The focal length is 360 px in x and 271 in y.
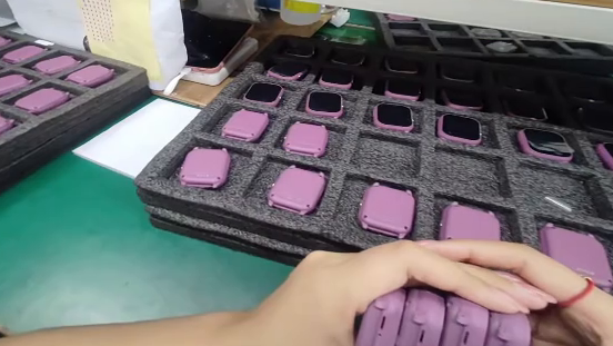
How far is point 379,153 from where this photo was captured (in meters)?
0.34

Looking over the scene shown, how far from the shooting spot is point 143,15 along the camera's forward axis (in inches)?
13.03

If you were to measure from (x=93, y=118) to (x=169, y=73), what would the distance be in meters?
0.11

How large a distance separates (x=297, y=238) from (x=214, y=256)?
9.0cm

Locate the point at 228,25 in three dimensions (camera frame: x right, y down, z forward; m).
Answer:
(-0.113, -0.281, 0.459)

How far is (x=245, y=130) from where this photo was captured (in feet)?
1.07

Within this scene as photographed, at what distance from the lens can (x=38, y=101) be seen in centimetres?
34.6

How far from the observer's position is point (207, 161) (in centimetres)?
29.7

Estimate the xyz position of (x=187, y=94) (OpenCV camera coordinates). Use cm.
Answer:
(-16.3, -14.0, 45.4)

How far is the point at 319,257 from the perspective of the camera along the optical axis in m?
0.20

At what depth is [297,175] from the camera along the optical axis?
0.970 feet

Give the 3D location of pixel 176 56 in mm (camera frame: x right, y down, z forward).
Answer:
(-153, -180, 379)

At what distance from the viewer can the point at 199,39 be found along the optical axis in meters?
0.42

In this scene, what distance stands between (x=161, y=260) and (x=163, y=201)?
2.73 inches

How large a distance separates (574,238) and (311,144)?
0.20 m

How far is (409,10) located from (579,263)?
262 millimetres

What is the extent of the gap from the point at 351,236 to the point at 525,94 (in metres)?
0.32

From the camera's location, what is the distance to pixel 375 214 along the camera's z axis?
278mm
